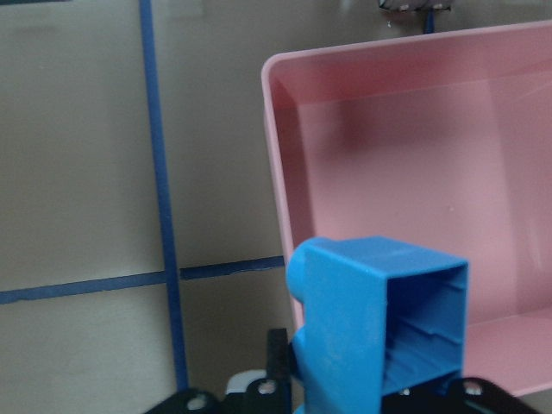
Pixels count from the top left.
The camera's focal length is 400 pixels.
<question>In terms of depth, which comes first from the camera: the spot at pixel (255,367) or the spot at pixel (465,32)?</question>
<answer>The spot at pixel (465,32).</answer>
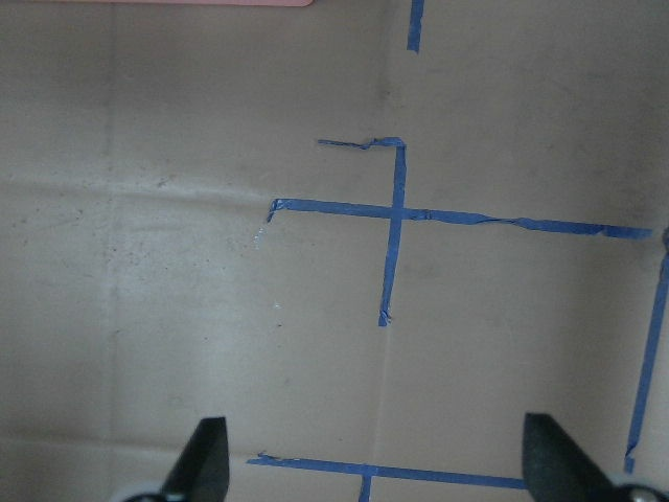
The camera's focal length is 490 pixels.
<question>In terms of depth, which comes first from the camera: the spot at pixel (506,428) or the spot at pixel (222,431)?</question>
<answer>The spot at pixel (222,431).</answer>
